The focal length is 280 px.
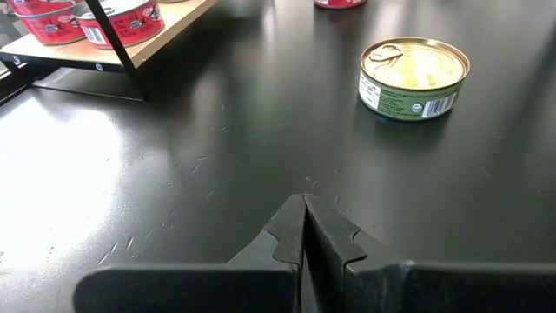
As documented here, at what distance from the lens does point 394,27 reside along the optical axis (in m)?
0.354

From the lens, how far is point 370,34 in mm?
349

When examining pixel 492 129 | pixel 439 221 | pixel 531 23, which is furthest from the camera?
pixel 531 23

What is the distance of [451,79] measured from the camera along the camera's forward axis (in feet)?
0.713

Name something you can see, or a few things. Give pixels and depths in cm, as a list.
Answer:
- gold-lidded green tin [414, 76]: 22.5 cm

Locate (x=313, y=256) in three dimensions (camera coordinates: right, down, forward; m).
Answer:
(0.010, 0.030, 0.086)

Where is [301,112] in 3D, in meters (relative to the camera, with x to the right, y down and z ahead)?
(0.019, -0.043, 0.259)

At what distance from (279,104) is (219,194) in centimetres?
11.0

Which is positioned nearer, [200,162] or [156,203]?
[156,203]

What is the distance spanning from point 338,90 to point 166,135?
0.169 metres

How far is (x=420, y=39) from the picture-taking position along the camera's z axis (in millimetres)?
257

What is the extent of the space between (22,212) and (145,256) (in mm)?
118

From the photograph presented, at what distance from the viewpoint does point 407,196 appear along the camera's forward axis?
0.188 meters

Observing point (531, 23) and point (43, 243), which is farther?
point (531, 23)

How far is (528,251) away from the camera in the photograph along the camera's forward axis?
0.156 metres

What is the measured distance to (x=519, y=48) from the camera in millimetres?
294

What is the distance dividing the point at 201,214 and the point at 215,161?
0.162 feet

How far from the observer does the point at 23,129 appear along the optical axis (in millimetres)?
288
